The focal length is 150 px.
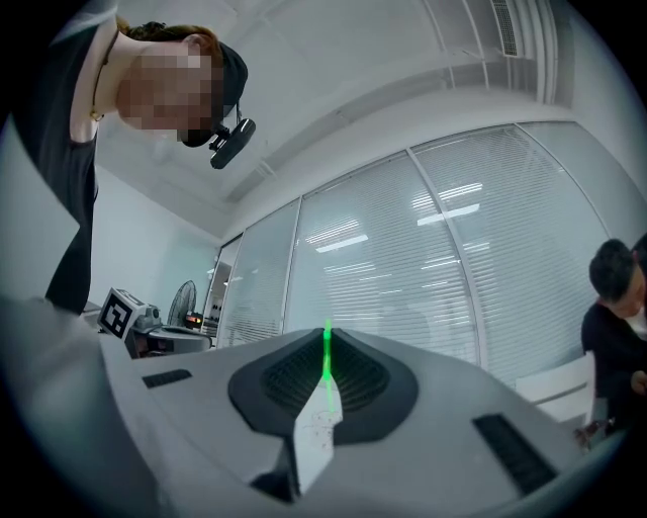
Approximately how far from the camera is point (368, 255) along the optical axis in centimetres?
86.4

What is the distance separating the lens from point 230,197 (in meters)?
2.79

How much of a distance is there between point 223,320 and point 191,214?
6.734ft

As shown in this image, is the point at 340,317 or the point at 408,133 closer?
the point at 340,317

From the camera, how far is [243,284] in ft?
4.79

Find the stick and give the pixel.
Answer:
(326, 367)

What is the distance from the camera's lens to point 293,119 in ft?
5.13

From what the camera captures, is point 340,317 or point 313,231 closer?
point 340,317

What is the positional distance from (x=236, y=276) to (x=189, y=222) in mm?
1643

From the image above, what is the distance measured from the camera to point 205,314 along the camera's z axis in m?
1.92

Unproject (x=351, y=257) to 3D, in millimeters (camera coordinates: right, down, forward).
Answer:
(154, 1, 921)

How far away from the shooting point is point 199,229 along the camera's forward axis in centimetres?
220.5

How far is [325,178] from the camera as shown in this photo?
1377mm

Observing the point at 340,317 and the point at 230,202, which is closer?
the point at 340,317

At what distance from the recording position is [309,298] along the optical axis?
963mm

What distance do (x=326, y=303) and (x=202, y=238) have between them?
8.496 ft

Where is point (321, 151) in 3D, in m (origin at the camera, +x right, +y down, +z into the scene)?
(-0.052, -1.336, 1.701)

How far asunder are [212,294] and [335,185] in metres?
2.42
